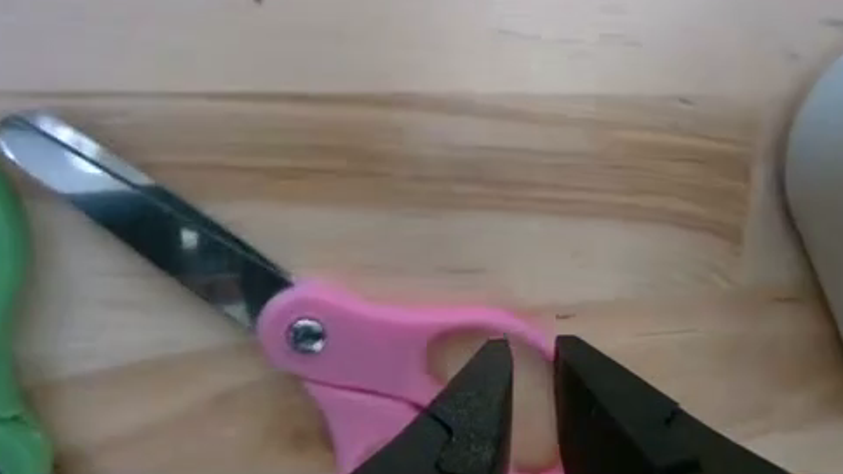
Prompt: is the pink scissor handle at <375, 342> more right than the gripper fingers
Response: No

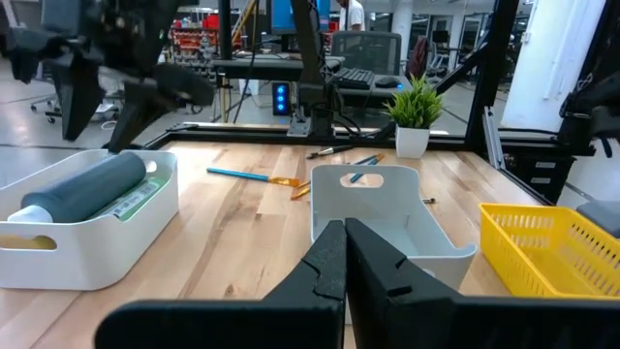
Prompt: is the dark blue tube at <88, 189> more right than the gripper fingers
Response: No

